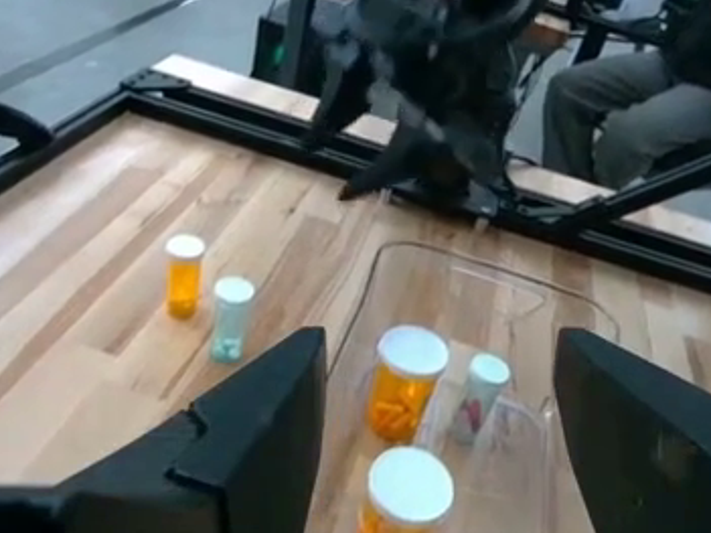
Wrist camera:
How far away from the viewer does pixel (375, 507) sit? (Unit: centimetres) Pixel (375, 507) sits about 33.7 cm away.
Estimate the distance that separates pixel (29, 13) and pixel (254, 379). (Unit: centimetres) Straight line: 343.5 cm.
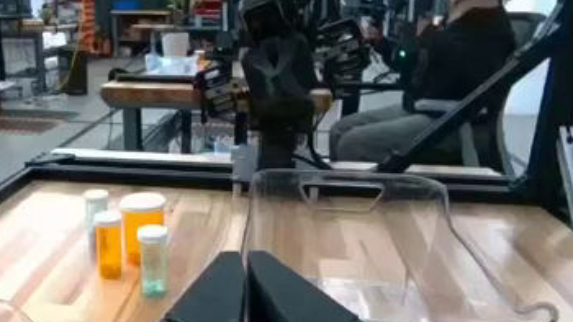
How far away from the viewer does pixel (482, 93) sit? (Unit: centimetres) Pixel (482, 93) sits about 73.9 cm away.
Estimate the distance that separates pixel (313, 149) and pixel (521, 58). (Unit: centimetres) Straight line: 28.5 cm.
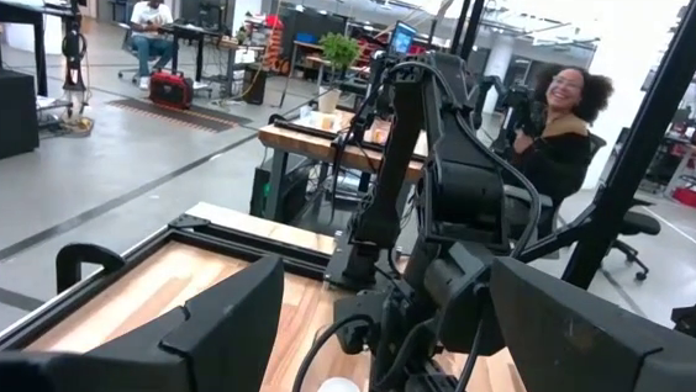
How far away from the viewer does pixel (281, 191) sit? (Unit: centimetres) Pixel (281, 191) sits about 195.5 cm away.
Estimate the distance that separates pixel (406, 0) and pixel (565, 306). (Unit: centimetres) Straight line: 519.8 cm.
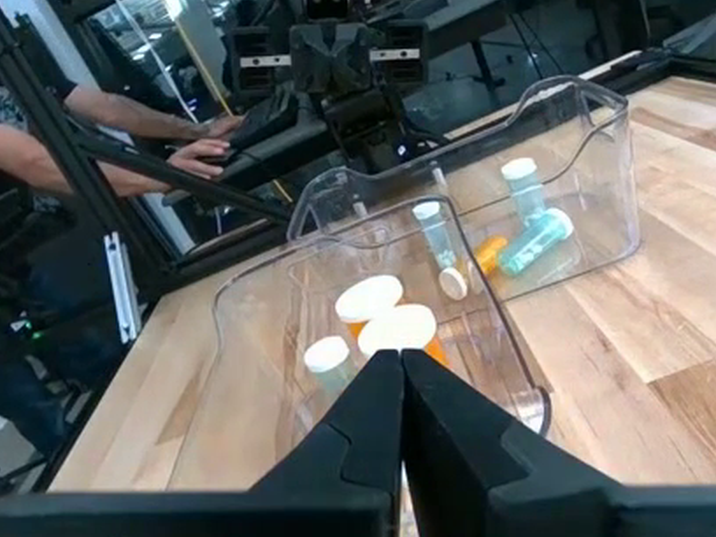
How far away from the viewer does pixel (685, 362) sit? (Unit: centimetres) Pixel (685, 362) sits about 30.7 cm away.
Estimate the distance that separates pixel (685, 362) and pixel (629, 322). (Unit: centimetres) Straight line: 5.0 cm.
